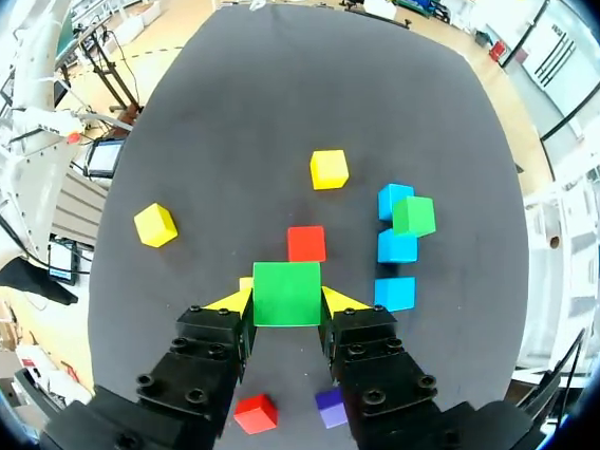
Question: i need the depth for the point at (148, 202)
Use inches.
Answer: 8.4

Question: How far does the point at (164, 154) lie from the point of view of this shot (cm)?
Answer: 22.6

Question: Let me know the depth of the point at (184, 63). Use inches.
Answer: 10.4

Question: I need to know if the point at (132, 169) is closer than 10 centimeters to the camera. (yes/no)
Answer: No.

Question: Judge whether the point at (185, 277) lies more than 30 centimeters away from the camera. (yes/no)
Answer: No.

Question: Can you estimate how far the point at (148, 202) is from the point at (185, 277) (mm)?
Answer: 98

